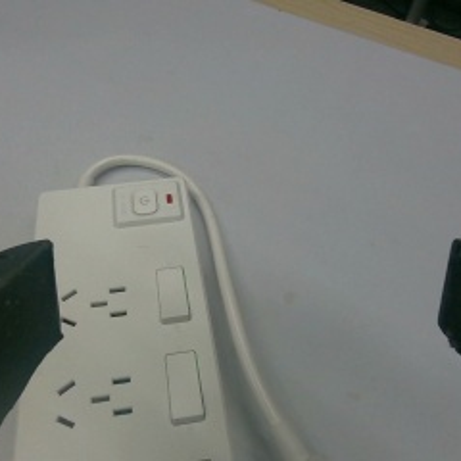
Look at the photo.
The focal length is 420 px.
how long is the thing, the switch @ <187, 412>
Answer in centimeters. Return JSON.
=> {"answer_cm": 2.8}
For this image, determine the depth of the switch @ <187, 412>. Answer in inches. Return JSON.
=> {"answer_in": 6.7}
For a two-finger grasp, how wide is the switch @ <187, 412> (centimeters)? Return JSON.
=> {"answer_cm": 1.3}
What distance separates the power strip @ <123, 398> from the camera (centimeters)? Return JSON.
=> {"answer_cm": 17.4}
